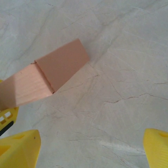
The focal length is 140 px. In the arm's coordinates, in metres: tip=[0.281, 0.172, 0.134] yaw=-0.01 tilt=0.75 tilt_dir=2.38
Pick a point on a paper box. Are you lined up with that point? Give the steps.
Paper box: pixel (45, 78)
Going straight down, the gripper lands at: (140, 110)
Error right in the picture ≈ -0.070 m
Error up in the picture ≈ 0.043 m
Picture right, in the arm's axes = (cos(yaw), sin(yaw)) = (cos(-0.01), sin(-0.01)) = (1.000, -0.010)
Picture up, in the arm's axes = (-sin(yaw), cos(yaw)) = (0.010, 1.000)
Move = error right * picture right + error up * picture up = -0.070 * (1.000, -0.010) + 0.043 * (0.010, 1.000) = (-0.070, 0.044) m
New position = tip + move = (0.281, 0.172) + (-0.070, 0.044) = (0.211, 0.216) m
Distance to move = sqrt((-0.070)^2 + 0.044^2) = 0.083 m
Lined up (within 0.02 m)? 0.083 >= 0.02, so no
